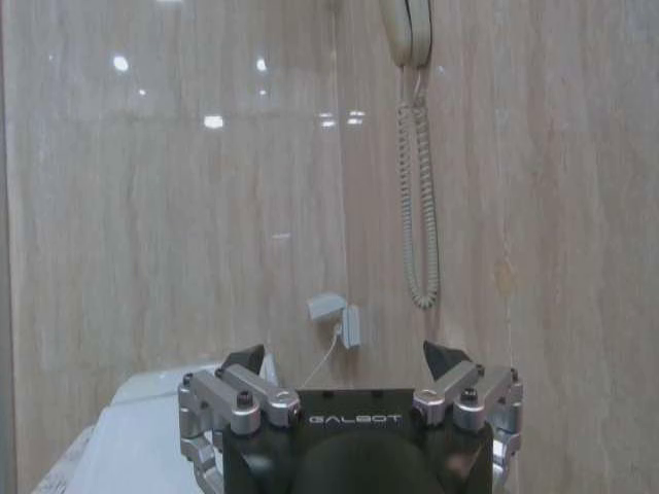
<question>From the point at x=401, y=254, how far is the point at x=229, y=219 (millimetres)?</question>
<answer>Looks like 611 millimetres.</answer>
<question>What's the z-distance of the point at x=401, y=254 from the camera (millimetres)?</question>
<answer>That's 675 millimetres.</answer>
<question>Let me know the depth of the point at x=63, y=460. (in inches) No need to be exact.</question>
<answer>Maybe 26 inches.</answer>
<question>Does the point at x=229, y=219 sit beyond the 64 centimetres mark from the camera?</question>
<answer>Yes</answer>
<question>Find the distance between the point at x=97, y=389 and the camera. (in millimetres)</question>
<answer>I'd estimate 947 millimetres.</answer>
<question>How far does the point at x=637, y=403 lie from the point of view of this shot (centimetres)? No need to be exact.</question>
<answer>Its depth is about 24 centimetres.</answer>
